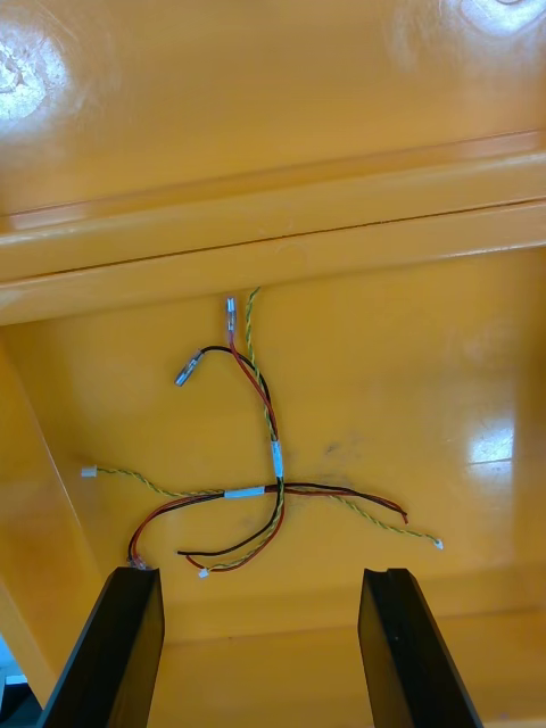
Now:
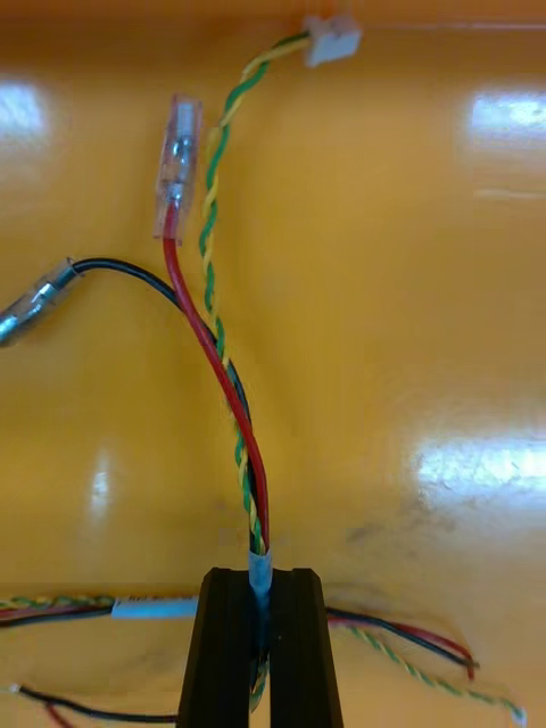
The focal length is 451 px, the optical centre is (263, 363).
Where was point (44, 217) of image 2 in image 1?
[190, 336]
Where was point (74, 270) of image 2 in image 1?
[201, 352]
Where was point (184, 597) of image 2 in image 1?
[256, 487]
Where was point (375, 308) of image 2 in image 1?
[317, 352]
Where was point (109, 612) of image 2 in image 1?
[223, 496]
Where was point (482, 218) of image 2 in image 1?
[351, 314]
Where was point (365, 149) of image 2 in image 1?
[301, 298]
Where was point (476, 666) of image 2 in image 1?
[407, 515]
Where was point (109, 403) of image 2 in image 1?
[217, 401]
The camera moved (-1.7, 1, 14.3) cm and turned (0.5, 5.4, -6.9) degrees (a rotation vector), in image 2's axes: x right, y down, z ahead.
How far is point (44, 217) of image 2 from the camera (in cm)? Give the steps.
In image 1: (190, 336)
Lens distortion: small
Without the rotation = (190, 336) rotated by (-0.5, -5.4, 6.9) degrees = (149, 328)
Shift in y = 328 - 217 = 111 px
Pixels from centre = 328 - 363 = -35 px
Depth = (focal length * move down - pixels from centre * move ahead) / shift = (451 * 1 - (-35) * 14.3) / 111 = (451 - (-500.5)) / 111 = 951.5 / 111 = 8.6 cm
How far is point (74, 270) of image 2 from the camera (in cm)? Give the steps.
In image 1: (201, 352)
Lens distortion: small
Without the rotation = (201, 352) rotated by (-0.5, -5.4, 6.9) degrees = (159, 346)
Shift in x = 159 - 74 = 85 px
Pixels from centre = 159 - 263 = -104 px
Depth = (focal length * move right - pixels from centre * move ahead) / shift = (451 * (-1.7) - (-104) * 14.3) / 85 = (-766.7 - (-1487.2)) / 85 = 720.5 / 85 = 8.5 cm
